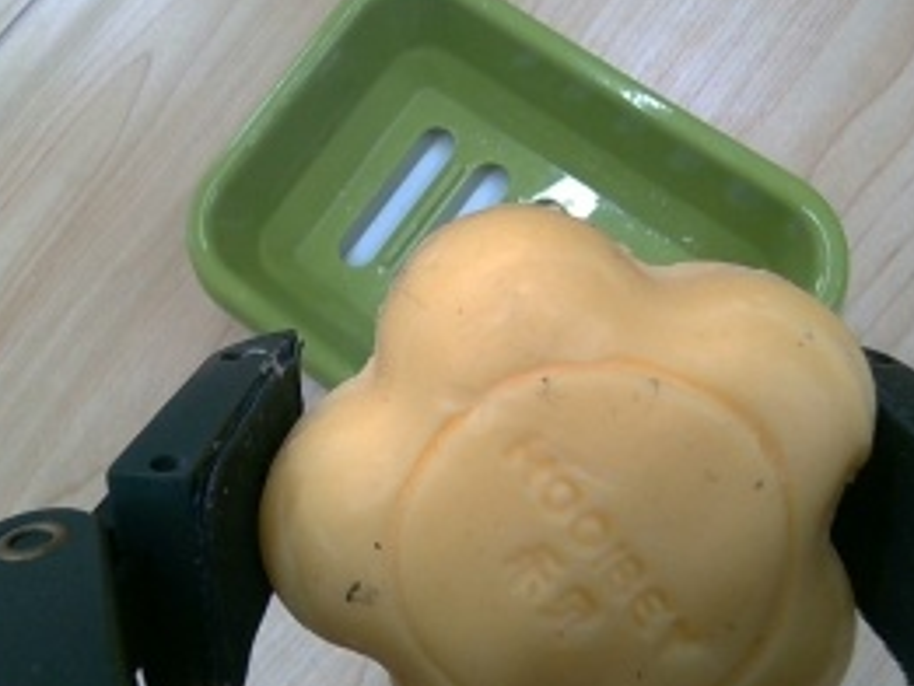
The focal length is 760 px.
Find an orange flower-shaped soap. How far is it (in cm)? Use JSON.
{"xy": [572, 516], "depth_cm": 6.2}
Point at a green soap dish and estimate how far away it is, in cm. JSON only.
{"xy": [425, 148], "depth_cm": 19.0}
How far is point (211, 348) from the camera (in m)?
0.202
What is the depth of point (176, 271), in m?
0.207
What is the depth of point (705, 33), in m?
0.198
